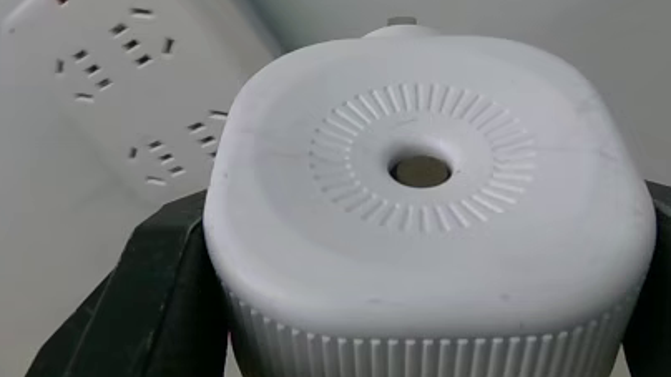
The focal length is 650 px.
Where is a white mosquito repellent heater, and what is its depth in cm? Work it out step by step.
Pixel: (432, 223)
Opposite edges: (211, 254), (650, 254)
Apparent size = 650 - 211 = 439 px
Real size ≈ 5.0 cm
Depth = focal length * real size / apparent size = 650 * 5.0 / 439 = 7.4 cm
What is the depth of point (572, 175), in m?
0.080
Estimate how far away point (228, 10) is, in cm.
21.6
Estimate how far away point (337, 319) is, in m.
0.067
